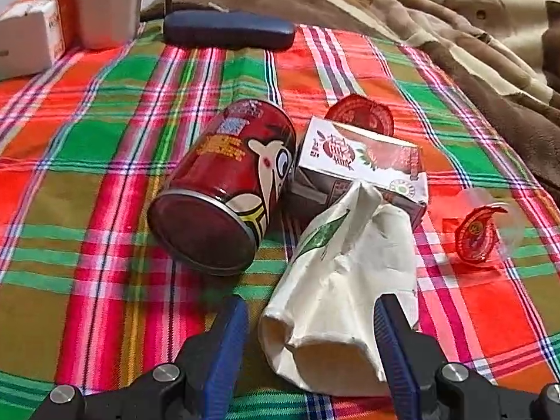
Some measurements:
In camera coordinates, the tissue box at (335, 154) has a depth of 7.5 inches.
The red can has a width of 1.8 inches.
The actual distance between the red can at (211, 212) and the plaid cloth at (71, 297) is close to 3.3 inches.
